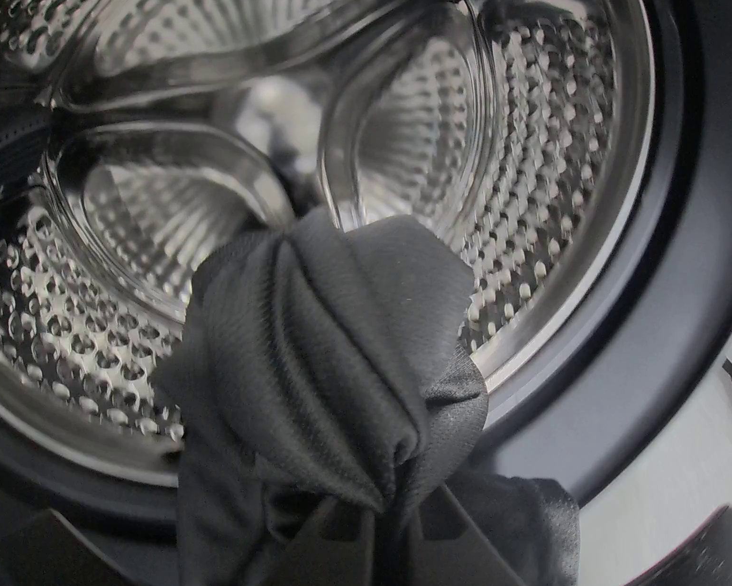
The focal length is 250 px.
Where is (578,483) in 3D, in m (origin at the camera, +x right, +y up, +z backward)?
(0.091, -0.081, -0.064)

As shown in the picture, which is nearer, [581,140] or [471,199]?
[581,140]

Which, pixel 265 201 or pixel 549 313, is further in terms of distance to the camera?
pixel 265 201

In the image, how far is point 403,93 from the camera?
220 mm

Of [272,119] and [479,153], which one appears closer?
[272,119]

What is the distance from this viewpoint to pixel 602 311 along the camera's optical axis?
0.297 ft

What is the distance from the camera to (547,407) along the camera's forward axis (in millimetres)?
96

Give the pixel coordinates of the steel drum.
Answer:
(165,190)

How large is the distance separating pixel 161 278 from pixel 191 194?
3.91 inches

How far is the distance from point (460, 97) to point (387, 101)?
108 mm

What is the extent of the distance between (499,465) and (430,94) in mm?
345

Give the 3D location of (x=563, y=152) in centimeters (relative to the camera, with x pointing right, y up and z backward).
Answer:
(17.9, 13.5, -17.0)

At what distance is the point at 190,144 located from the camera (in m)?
0.169

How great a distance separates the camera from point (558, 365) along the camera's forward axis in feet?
0.334

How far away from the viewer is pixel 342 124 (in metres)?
0.201

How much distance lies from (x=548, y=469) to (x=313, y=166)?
27.0cm

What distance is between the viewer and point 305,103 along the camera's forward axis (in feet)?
0.593

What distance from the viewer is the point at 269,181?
0.201 metres
